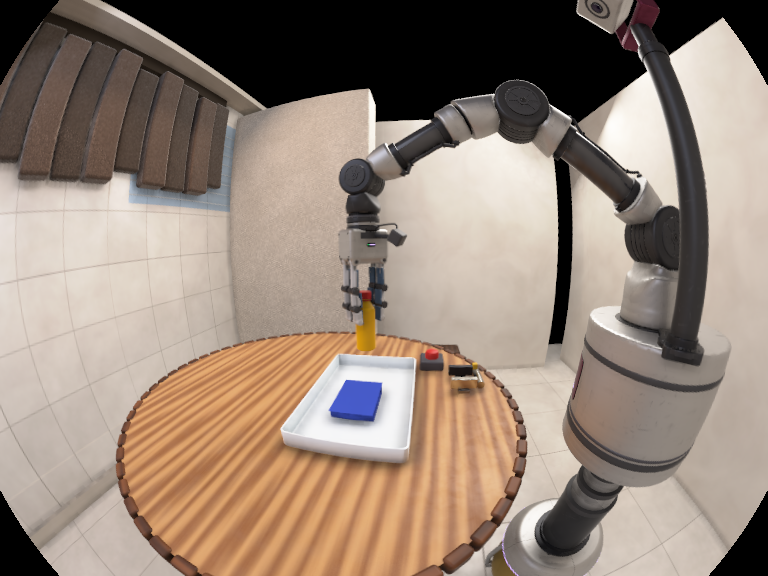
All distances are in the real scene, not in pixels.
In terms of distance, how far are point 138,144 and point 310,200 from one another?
1328mm

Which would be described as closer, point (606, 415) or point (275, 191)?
point (606, 415)

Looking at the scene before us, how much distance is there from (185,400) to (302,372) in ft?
1.476

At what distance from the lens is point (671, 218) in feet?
0.771

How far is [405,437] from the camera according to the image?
22.32 inches

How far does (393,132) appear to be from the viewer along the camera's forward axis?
2134 mm

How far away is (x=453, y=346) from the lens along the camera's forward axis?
6.950ft

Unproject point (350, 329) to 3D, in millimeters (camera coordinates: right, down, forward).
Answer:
(-255, 316, 1963)

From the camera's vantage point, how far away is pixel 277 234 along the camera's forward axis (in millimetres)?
1924

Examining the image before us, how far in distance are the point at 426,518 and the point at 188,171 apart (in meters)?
2.157

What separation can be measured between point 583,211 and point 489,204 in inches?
39.51

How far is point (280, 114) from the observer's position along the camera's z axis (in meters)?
1.755

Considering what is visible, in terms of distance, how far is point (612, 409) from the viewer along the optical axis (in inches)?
10.88

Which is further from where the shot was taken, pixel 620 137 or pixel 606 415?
pixel 620 137

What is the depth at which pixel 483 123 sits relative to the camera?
35.6 cm

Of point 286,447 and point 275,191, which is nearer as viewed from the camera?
point 286,447

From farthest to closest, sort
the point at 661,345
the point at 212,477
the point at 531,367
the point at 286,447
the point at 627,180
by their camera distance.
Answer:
the point at 531,367
the point at 286,447
the point at 212,477
the point at 627,180
the point at 661,345

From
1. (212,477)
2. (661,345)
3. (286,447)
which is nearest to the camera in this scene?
(661,345)

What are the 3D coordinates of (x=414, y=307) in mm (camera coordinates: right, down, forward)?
(279, 178, 2376)

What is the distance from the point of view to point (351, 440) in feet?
1.823

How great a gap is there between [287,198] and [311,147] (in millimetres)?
444

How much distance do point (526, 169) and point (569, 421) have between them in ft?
7.648

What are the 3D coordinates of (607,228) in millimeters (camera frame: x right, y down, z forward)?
(1877, -500, 1591)
